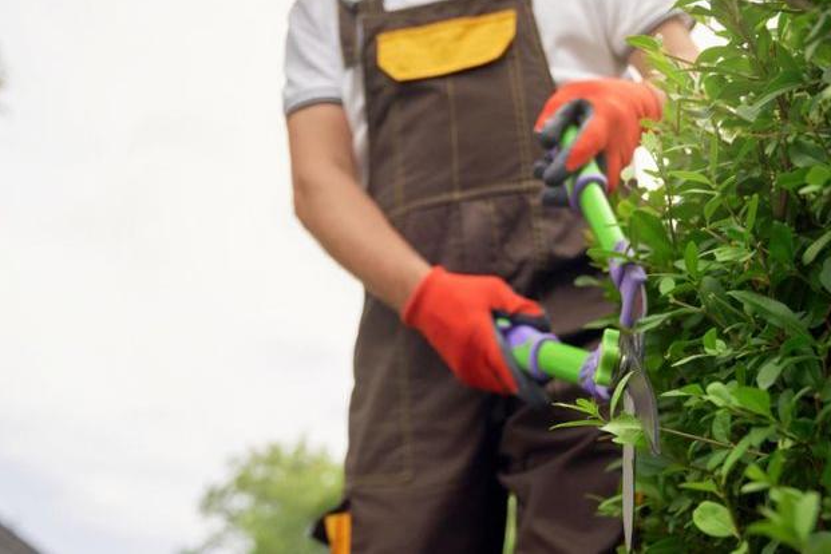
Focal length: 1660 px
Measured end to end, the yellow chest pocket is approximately 0.6ft.
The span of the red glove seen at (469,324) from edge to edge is 0.4ft.
